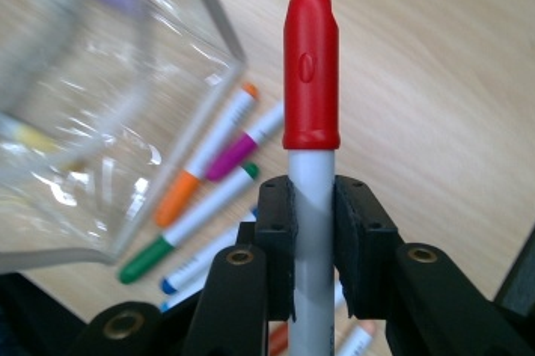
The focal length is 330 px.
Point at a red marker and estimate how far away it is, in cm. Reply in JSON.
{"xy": [311, 32], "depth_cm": 9.6}
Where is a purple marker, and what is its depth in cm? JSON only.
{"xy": [264, 128], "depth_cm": 26.5}
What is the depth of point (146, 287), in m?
0.256
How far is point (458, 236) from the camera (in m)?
0.266
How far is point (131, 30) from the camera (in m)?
0.290
